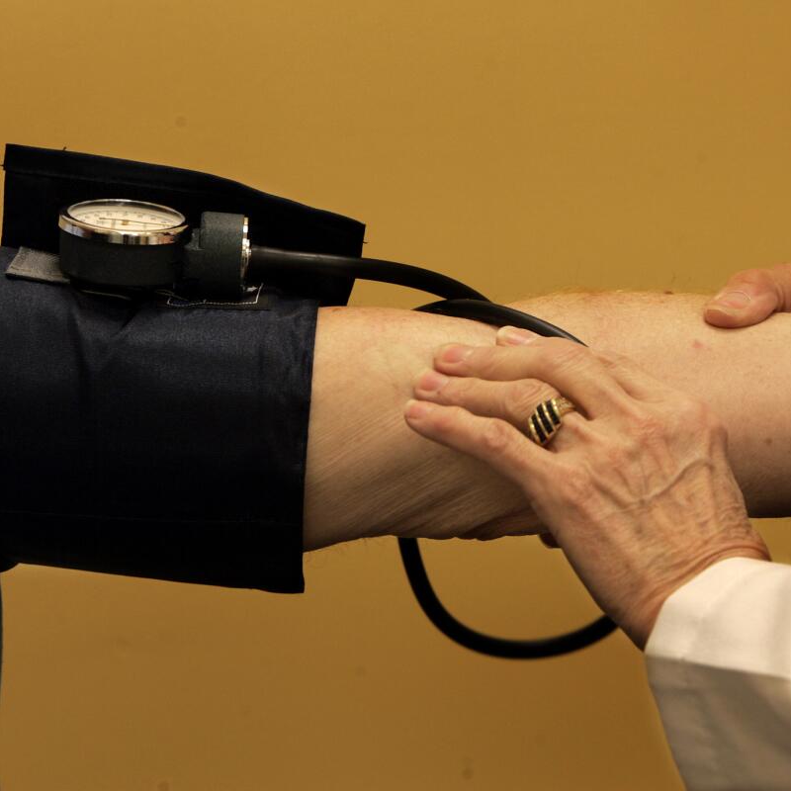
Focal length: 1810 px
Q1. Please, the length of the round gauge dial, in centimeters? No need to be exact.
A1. Around 5 cm, longest side.

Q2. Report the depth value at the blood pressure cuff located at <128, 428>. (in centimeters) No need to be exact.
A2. The blood pressure cuff located at <128, 428> sits about 70 cm away.

